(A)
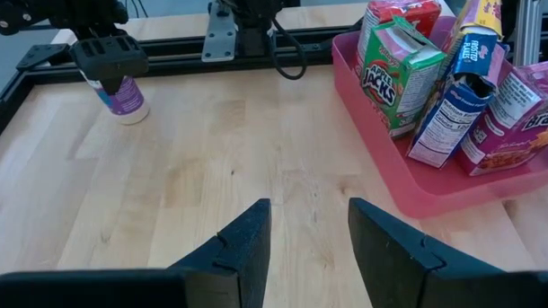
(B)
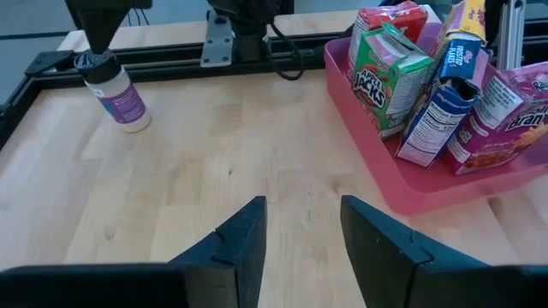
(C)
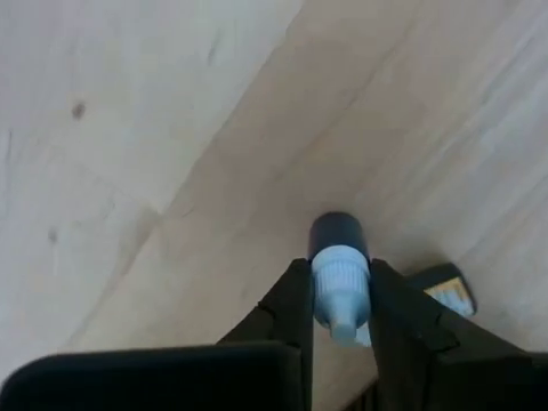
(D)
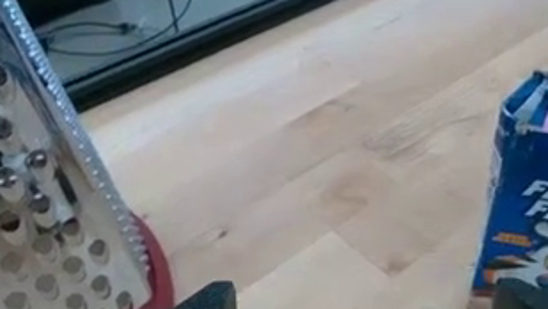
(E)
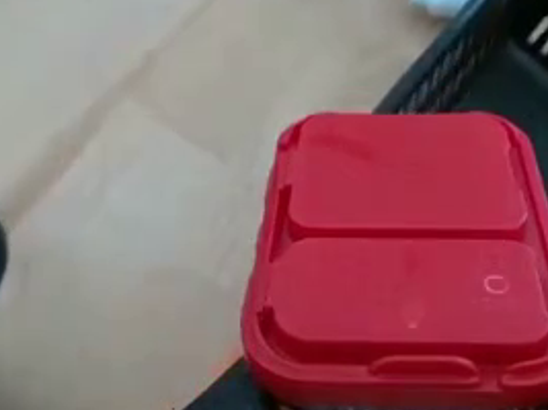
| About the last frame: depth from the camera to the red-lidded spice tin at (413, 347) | 7.7 centimetres |
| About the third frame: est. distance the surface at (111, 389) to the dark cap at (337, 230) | 7.7 centimetres |
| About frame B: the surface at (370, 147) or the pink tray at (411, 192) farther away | the surface at (370, 147) |
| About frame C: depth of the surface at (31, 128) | 11.3 centimetres |
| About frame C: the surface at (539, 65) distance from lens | 9.5 centimetres |
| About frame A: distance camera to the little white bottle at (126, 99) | 35.8 centimetres |
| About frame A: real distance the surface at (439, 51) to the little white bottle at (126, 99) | 34.3 centimetres |
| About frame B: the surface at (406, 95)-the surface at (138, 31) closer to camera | the surface at (406, 95) |
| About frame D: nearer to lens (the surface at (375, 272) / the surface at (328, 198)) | the surface at (375, 272) |
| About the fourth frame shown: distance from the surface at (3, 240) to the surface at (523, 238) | 20.1 centimetres |
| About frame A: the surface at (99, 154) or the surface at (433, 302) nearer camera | the surface at (433, 302) |
